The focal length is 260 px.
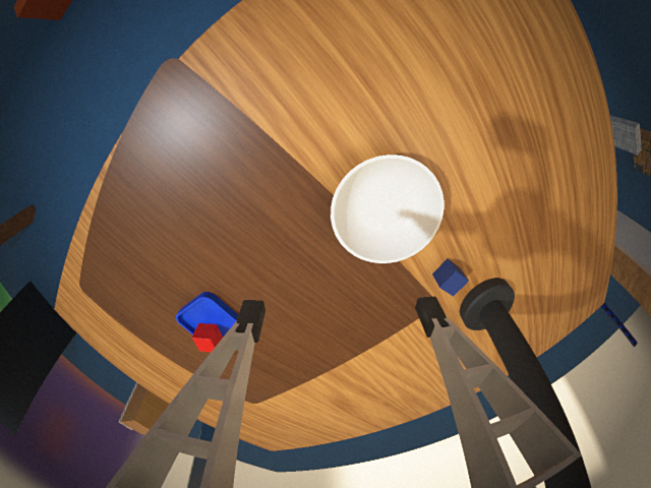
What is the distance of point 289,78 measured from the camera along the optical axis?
0.20 m

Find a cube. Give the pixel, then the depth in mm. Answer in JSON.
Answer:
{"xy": [450, 278], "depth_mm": 271}

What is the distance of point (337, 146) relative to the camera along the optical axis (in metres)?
0.23

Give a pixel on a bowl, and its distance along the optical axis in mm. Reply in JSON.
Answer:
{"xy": [387, 208], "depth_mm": 256}

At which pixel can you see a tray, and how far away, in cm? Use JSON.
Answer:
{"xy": [206, 313], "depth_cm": 33.4}

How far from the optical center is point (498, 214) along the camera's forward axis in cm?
26.1

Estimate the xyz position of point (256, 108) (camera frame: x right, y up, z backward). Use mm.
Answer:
(-64, 126, -211)

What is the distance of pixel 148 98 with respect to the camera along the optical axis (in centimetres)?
19.5

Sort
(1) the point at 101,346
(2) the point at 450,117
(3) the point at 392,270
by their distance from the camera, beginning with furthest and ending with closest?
1. (1) the point at 101,346
2. (3) the point at 392,270
3. (2) the point at 450,117

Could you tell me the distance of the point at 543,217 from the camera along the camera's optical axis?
0.856ft

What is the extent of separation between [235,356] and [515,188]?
47.7 cm

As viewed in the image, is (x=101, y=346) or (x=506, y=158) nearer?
(x=506, y=158)

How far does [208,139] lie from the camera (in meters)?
0.22

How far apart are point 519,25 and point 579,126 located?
156 millimetres

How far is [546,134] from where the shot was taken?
0.21m

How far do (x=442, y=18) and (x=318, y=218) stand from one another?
0.25 meters

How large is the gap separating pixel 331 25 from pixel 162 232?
291 millimetres

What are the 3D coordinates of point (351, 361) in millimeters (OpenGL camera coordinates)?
(42, -191, -389)

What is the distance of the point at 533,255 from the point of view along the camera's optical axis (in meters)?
0.29

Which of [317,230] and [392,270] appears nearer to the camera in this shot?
[317,230]
